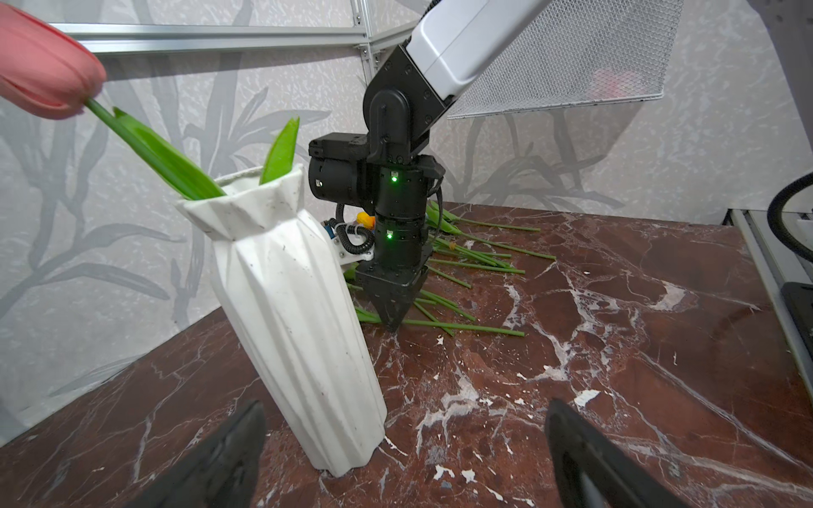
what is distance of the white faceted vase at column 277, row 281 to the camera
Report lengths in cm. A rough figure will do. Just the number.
17
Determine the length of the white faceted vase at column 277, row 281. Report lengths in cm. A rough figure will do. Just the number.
25
